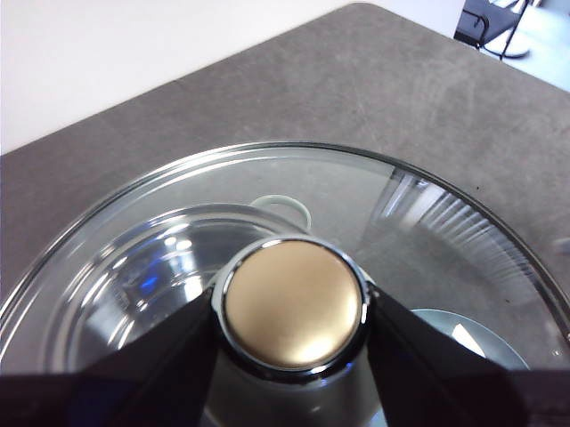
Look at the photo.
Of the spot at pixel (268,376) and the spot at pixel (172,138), the spot at pixel (172,138) is lower.
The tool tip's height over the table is 31.6 centimeters.
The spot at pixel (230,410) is 31.4 centimeters above the table.
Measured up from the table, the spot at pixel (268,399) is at 32.2 centimeters.
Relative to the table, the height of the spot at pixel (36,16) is 17.2 centimeters.
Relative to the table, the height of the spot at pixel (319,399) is 32.1 centimeters.
